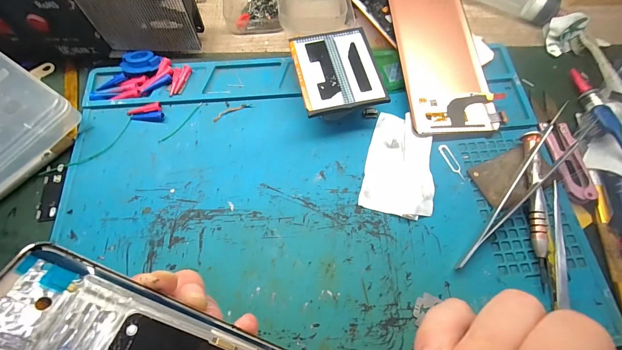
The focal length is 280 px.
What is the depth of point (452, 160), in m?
0.220
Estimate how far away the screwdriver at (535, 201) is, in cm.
20.3
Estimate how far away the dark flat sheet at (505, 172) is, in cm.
21.7
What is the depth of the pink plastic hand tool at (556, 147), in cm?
22.4
